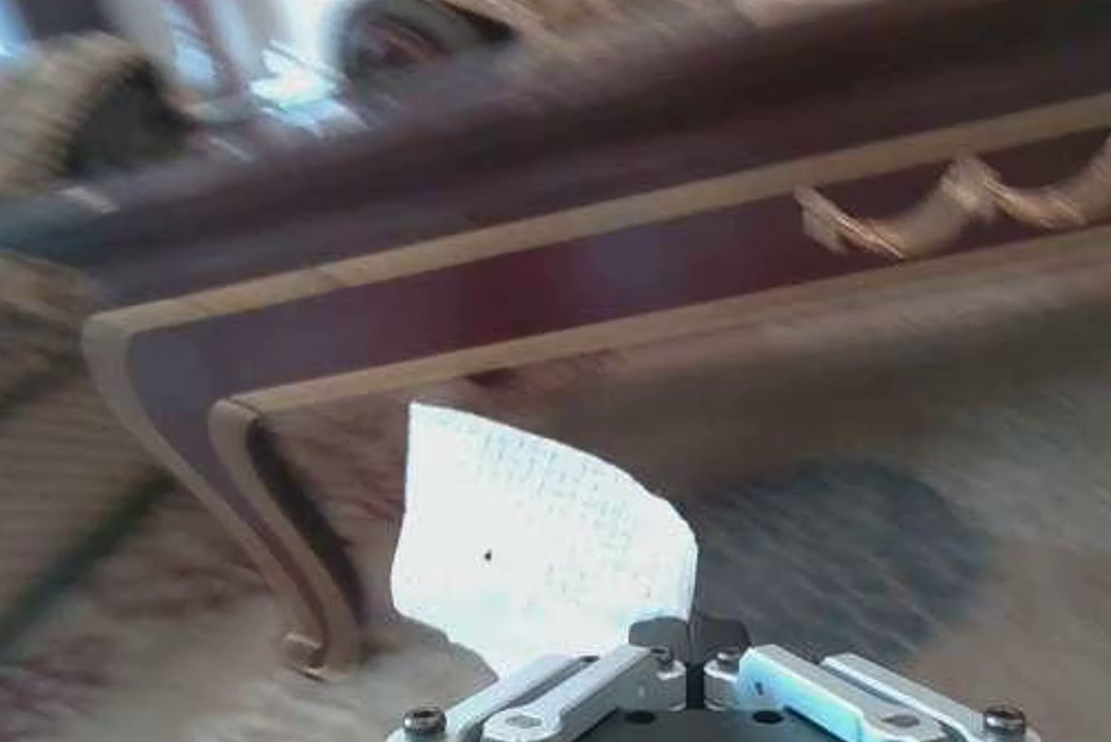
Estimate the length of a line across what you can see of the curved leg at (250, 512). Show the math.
Actual size: about 39.2 cm
Edges: (117, 323), (354, 660)
Apparent size = sqrt((354 - 117)^2 + (660 - 323)^2) = 412 px
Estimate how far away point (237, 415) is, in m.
0.74
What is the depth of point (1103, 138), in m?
0.57
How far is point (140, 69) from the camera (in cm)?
140.3
